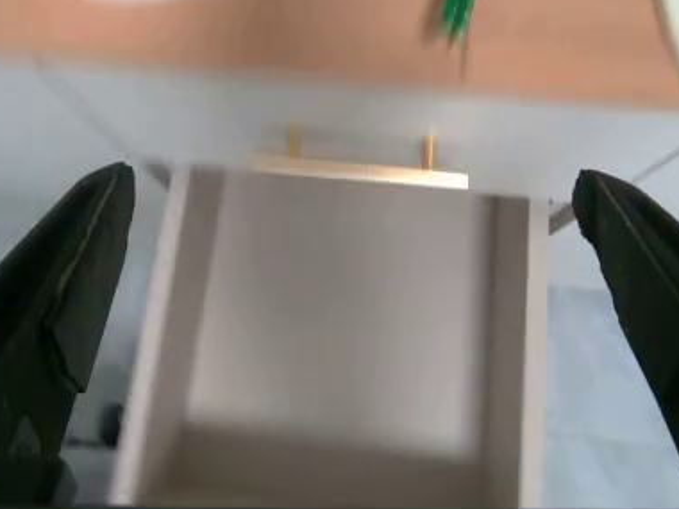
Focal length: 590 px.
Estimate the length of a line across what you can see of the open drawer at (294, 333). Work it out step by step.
True size ≈ 32.5 cm
Opposite edges: (143, 330), (543, 338)
Size in pixels = √((543 − 143)² + (338 − 330)²) = 400 px
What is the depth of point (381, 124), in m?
0.331
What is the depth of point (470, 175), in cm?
41.2
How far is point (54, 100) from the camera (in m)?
0.339
